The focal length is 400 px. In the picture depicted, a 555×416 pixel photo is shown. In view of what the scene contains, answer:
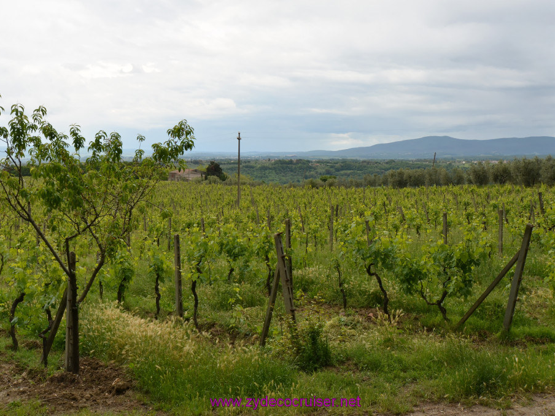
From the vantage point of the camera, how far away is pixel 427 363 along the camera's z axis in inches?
221

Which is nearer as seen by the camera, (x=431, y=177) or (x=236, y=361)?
(x=236, y=361)

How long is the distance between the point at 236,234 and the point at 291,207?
13.9m

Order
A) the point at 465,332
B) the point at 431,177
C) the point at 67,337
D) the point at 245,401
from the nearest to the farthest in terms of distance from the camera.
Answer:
the point at 245,401, the point at 67,337, the point at 465,332, the point at 431,177

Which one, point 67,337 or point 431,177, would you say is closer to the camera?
point 67,337

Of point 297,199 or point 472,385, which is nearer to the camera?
point 472,385

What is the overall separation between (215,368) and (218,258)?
3.98 metres

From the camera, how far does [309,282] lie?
9.96 meters

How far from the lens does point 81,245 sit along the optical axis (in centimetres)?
729

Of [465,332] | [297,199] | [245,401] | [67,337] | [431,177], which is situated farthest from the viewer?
[431,177]

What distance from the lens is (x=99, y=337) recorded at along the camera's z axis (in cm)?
663

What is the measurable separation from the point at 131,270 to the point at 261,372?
438 cm

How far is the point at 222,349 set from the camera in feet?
21.0

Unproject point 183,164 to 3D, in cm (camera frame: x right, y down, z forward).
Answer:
(-148, -69, 630)

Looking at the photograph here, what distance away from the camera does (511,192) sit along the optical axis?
1057 inches

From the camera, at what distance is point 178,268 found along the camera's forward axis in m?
7.59

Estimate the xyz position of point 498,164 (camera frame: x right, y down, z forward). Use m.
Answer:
(26.70, -5.31, 47.72)

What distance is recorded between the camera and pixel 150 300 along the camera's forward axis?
948cm

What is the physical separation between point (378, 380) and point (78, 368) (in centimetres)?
422

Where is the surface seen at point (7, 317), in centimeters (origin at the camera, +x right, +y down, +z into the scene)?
(-551, 224, 825)

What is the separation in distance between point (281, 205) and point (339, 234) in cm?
1551

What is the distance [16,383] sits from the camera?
5.58m

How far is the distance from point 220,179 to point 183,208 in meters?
36.3
